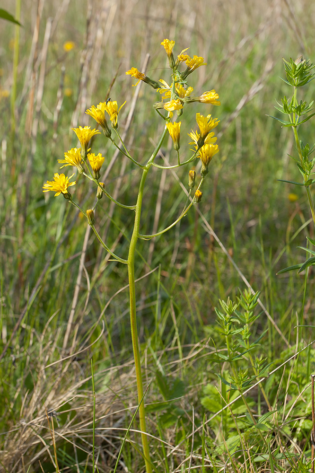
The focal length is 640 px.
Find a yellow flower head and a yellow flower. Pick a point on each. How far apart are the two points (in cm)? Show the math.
Yellow flower head: pixel (207, 156), depth ~ 38.5 cm
Yellow flower: pixel (142, 77), depth ~ 37.6 cm
Offset in the image plane ~ 6.0 cm
Depth offset = 38.5 - 37.6 = 0.9 cm
Distance = sqrt(offset in the image plane**2 + depth offset**2) = sqrt(6.0**2 + 0.9**2) = 6.1 cm
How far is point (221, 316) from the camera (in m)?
0.423
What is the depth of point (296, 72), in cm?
38.9
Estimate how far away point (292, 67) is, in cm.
39.3
